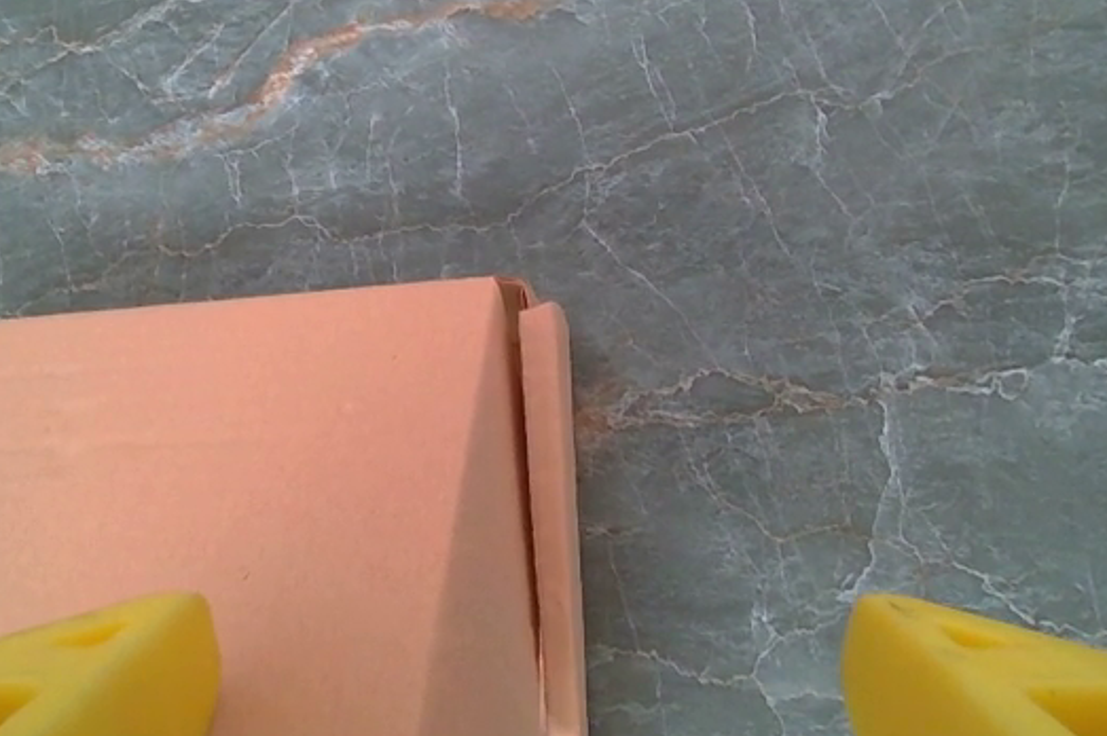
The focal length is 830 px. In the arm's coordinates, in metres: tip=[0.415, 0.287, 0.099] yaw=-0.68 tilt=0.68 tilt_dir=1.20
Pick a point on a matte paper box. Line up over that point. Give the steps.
Matte paper box: pixel (333, 464)
Going straight down, the gripper lands at: (622, 564)
Error right in the picture ≈ -0.031 m
Error up in the picture ≈ 0.019 m
Picture right, in the arm's axes = (cos(yaw), sin(yaw)) = (cos(-0.68), sin(-0.68)) = (0.778, -0.629)
Picture up, in the arm's axes = (-sin(yaw), cos(yaw)) = (0.629, 0.778)
Move = error right × picture right + error up × picture up = -0.031 × (0.778, -0.629) + 0.019 × (0.629, 0.778) = (-0.012, 0.034) m
Target = tip + move = (0.415, 0.287) + (-0.012, 0.034) = (0.403, 0.321) m
Distance to move = √((-0.012)² + 0.034²) = 0.036 m
Lined up before moving (within 0.02 m)? 0.036 ≥ 0.02, so no
